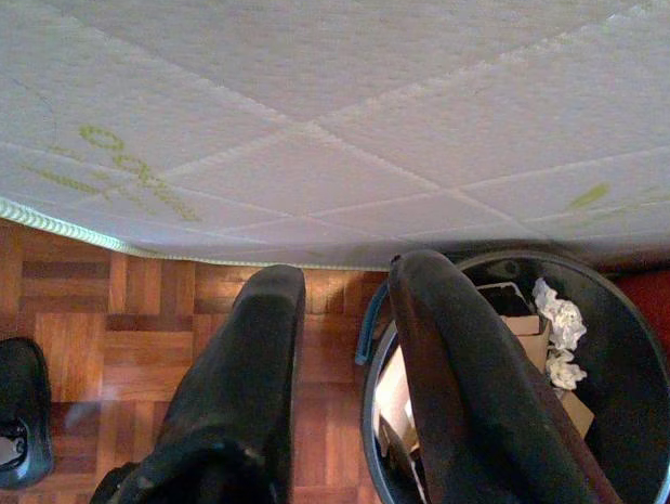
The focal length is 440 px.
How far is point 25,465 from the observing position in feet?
1.88

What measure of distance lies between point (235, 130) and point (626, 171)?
20.0 centimetres

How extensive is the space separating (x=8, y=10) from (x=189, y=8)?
0.146 feet

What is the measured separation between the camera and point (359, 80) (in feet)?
0.45

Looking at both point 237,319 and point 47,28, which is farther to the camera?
point 47,28

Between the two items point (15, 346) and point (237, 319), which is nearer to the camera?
point (237, 319)

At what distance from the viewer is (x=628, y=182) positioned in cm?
24.1

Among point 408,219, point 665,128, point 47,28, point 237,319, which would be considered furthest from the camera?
point 408,219

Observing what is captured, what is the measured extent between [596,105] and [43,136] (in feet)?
0.71

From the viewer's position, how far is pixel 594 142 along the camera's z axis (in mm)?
185

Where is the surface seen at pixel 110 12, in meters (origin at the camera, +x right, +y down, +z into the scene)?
(-0.055, -0.059, 0.105)

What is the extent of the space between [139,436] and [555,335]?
1.890 ft

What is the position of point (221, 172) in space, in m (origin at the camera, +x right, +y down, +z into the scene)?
(-0.059, -0.041, 0.224)

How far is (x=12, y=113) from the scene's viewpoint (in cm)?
15.9

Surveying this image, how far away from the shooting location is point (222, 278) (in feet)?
2.15

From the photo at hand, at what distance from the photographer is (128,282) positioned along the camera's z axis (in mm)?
637

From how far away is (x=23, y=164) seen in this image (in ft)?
0.71

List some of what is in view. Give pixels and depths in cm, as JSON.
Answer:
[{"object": "bin", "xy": [641, 361], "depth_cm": 42.2}, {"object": "mattress", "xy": [350, 123], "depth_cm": 16.8}]
